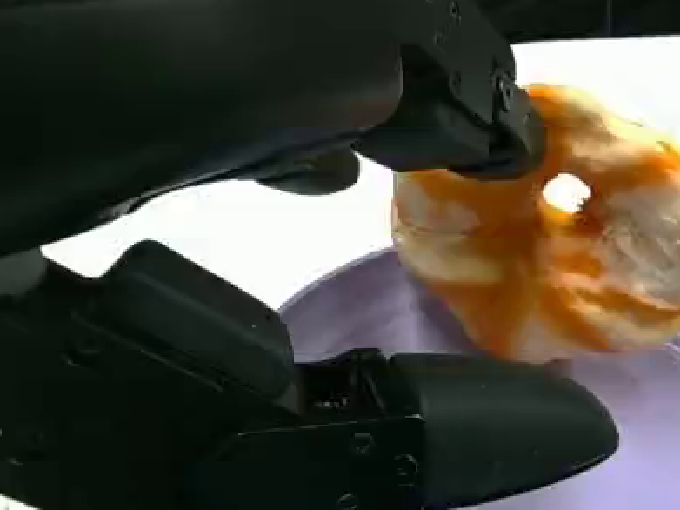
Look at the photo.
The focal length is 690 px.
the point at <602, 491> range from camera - 200 millimeters
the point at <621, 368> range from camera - 234 millimeters
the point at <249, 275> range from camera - 300 millimeters
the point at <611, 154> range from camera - 158 millimeters
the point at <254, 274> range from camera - 301 millimeters
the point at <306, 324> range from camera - 238 millimeters
